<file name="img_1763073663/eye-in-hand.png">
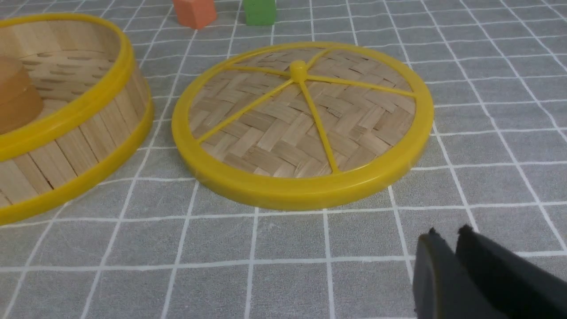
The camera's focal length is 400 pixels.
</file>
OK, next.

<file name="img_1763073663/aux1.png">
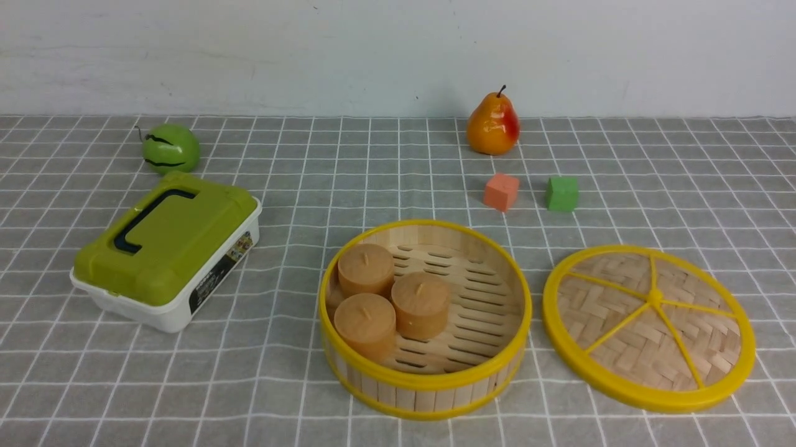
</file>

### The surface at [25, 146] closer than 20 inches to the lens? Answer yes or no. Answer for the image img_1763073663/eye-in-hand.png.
Yes

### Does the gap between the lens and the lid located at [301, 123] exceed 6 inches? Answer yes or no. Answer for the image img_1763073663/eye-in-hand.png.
Yes

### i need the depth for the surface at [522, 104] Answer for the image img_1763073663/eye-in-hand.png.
14.4 inches

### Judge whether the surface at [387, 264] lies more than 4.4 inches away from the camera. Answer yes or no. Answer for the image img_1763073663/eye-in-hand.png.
Yes

